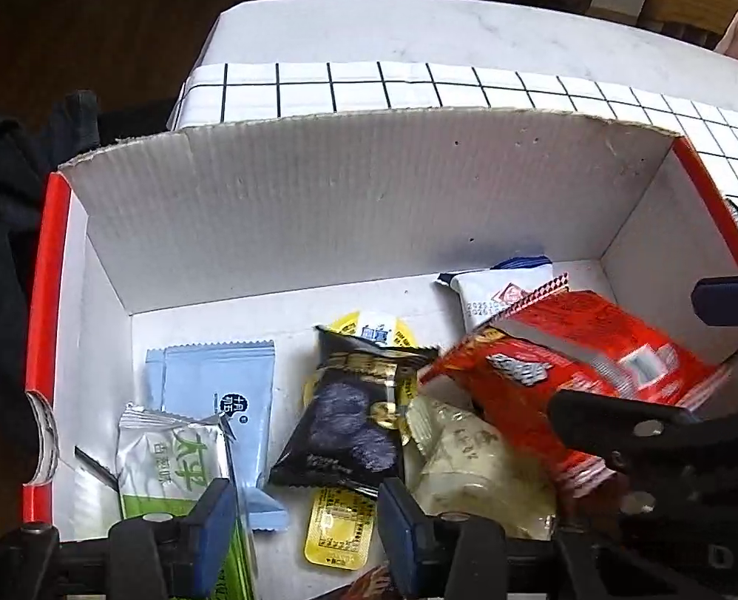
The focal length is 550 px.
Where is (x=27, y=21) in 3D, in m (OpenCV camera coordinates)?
(-1.261, -1.126, 1.648)

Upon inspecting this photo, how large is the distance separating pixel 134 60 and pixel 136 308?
1.574 meters

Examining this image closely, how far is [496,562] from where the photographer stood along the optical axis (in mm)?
81

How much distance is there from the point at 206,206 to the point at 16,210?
0.524 metres

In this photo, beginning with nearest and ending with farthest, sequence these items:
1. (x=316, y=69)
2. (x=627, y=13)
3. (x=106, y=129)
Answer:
(x=316, y=69), (x=106, y=129), (x=627, y=13)

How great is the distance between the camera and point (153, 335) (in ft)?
0.848

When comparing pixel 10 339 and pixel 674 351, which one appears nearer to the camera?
pixel 674 351

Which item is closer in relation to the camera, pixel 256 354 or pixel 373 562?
pixel 373 562

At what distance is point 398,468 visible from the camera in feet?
0.673

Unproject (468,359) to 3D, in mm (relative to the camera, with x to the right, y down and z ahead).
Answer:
(39, 22, 211)

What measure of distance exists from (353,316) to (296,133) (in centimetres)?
9.6

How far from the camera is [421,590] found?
0.307 ft

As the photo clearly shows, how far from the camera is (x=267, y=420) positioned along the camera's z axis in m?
0.221

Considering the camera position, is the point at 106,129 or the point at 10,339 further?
the point at 106,129

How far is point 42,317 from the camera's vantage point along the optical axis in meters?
0.146

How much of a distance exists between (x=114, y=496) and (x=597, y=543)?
0.170 meters

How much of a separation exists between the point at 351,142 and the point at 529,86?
0.261 meters

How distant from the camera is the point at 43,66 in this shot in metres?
1.485

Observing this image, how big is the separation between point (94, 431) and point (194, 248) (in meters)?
0.095

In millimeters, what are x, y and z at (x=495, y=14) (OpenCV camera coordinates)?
(124, -271, 468)

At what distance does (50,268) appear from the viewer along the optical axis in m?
0.157

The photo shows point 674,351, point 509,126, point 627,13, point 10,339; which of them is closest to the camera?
point 674,351

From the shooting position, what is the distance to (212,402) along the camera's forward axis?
0.222 m
